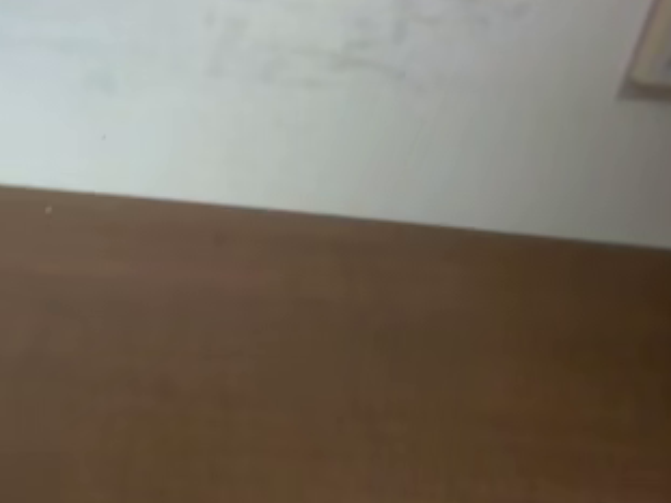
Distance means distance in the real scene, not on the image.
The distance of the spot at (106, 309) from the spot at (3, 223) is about 15.3 cm.
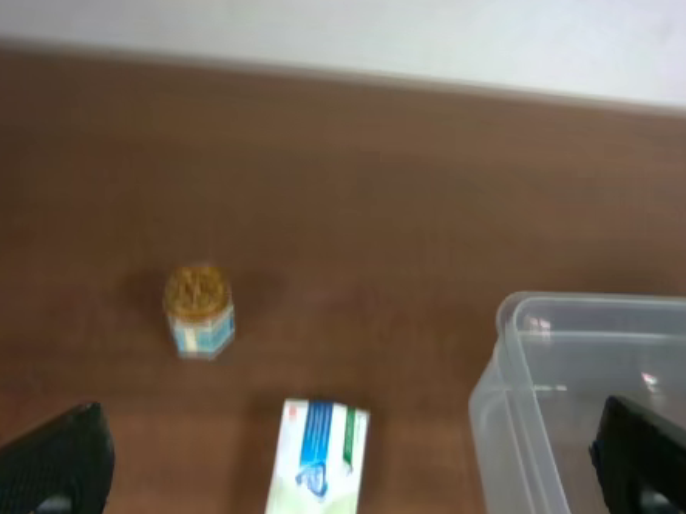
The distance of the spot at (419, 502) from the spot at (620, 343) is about 15.6 cm.
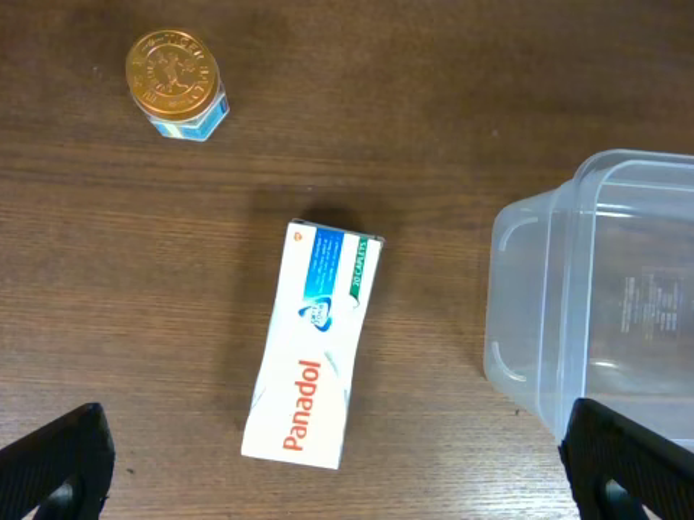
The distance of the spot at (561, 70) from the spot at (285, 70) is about 17.1 cm.
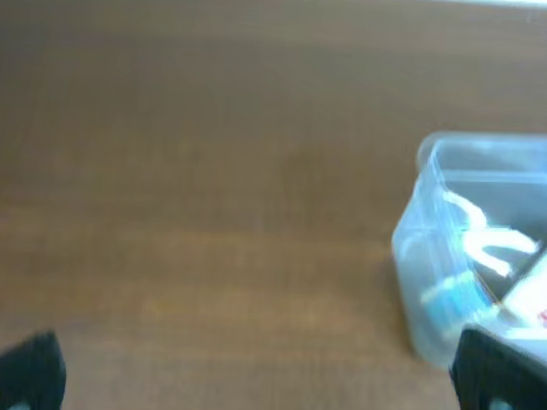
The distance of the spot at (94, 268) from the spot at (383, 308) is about 21.2 cm.
